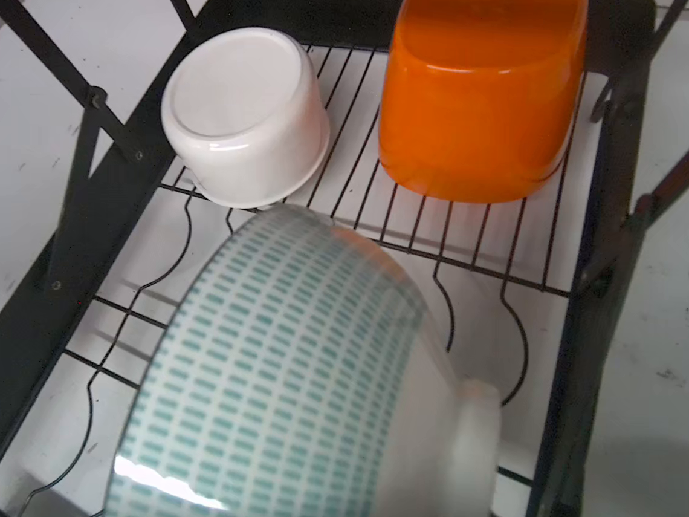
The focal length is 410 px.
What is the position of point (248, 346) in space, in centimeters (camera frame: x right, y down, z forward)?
(-1.7, 1.4, 6.9)

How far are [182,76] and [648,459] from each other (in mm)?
326

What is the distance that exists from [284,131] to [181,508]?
0.673 ft

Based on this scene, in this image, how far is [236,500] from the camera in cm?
6.1

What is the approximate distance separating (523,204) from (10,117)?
1.617 feet

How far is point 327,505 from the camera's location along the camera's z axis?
0.065m

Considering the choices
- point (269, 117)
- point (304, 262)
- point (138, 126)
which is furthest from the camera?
point (138, 126)

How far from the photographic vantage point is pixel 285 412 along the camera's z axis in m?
0.066

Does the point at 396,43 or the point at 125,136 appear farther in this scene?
the point at 125,136

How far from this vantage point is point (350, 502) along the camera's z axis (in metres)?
0.067

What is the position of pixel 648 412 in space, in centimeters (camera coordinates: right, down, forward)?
(14.9, 7.2, 22.0)

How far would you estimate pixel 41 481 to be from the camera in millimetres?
237

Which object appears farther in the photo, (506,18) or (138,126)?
(138,126)

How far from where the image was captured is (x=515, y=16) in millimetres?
202

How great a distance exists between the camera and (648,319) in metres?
0.238

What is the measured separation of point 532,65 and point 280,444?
18.8 cm

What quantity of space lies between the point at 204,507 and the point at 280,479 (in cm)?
1.2

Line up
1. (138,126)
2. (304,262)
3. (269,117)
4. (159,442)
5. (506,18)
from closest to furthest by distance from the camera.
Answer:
(159,442), (304,262), (506,18), (269,117), (138,126)

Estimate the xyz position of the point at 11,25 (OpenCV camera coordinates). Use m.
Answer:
(-0.156, -0.102, 0.176)

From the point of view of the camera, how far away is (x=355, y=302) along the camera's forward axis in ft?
0.266

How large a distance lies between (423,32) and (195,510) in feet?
0.695

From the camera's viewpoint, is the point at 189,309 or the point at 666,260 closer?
the point at 189,309

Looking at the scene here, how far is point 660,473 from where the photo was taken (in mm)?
208
